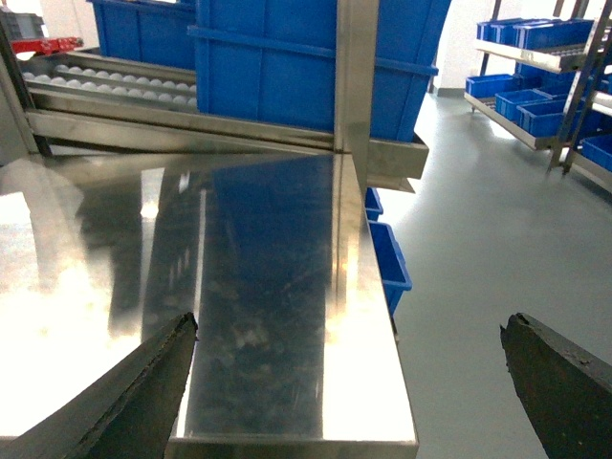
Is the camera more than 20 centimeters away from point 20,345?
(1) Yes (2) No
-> 1
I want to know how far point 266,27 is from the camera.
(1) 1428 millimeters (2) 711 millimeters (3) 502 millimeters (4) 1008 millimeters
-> 2
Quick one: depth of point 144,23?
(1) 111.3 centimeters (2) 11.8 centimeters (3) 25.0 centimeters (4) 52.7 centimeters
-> 1
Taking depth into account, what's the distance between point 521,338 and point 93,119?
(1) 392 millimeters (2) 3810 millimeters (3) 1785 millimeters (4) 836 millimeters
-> 4
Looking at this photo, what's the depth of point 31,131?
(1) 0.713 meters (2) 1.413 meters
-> 1
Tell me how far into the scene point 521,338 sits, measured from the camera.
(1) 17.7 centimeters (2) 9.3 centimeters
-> 2
